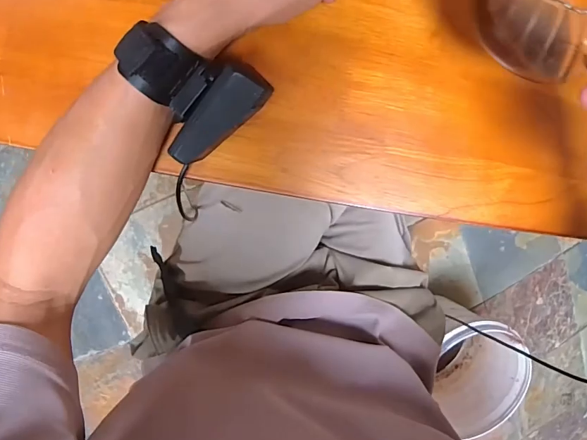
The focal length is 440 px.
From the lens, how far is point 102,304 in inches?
41.24

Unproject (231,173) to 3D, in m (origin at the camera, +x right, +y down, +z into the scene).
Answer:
(-0.043, -0.031, 0.296)

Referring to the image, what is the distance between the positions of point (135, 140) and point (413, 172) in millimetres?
190

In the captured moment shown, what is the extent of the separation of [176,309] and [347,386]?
18.6cm

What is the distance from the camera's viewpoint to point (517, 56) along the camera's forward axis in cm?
21.2

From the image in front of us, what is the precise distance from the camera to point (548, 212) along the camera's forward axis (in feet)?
1.02

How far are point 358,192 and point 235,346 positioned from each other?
17.7cm

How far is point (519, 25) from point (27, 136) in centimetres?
33.7

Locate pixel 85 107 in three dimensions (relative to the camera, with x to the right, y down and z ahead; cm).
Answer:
(-12.2, -6.2, 22.6)

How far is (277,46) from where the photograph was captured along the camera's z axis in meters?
0.28

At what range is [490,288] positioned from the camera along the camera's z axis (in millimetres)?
1111

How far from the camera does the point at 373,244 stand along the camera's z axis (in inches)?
18.99

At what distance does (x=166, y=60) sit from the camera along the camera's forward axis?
215 millimetres

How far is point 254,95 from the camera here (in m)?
0.24

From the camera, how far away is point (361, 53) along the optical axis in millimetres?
283

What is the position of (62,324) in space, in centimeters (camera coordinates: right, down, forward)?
(-15.5, 7.3, 25.6)

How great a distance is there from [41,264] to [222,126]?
0.14 m
